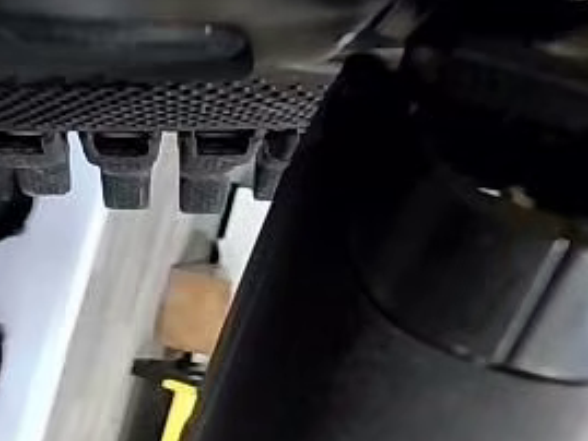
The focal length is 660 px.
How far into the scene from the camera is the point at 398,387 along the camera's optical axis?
2.69 inches

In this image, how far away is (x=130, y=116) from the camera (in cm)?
11.0

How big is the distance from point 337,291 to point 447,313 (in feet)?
0.033

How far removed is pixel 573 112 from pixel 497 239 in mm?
14

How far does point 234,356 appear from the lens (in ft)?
0.255

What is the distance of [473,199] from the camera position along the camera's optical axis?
6.1cm

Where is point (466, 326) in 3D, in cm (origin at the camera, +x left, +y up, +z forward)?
(-1.5, -1.0, 6.5)

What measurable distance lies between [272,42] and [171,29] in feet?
0.033

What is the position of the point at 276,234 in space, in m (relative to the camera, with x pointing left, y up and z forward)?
(0.002, -0.002, 0.074)

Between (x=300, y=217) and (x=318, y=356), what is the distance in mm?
15

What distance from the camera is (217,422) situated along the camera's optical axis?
3.14 inches

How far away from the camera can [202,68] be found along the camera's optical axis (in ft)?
0.221

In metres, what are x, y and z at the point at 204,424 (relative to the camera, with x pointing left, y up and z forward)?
(0.011, -0.026, 0.082)

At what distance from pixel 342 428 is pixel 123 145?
0.101 meters

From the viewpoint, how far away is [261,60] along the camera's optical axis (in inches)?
2.65

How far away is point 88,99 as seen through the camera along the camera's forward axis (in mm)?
96

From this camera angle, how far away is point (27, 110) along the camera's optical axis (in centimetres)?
10.5
